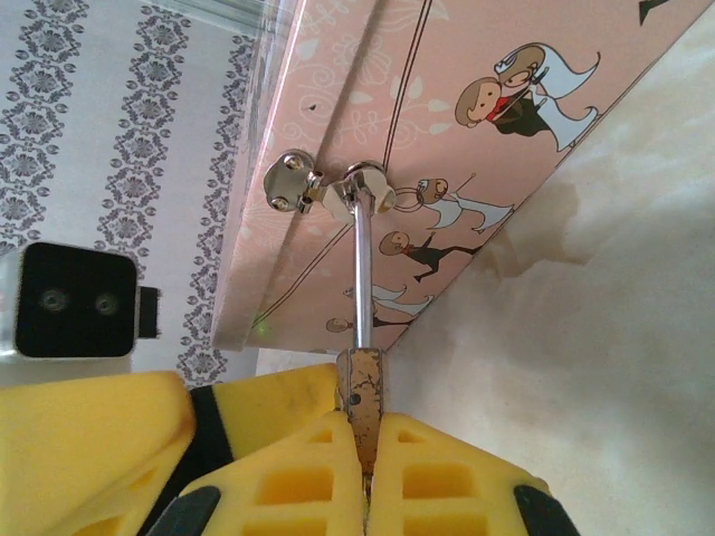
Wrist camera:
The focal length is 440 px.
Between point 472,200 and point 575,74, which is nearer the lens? point 575,74
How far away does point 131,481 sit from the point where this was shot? 8.1 centimetres
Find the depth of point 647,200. 10.3 centimetres
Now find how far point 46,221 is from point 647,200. 69.1 centimetres
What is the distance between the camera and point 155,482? 8.5 centimetres
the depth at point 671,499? 8.8 centimetres
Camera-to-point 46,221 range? 58.8 centimetres
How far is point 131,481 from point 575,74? 13.2 centimetres
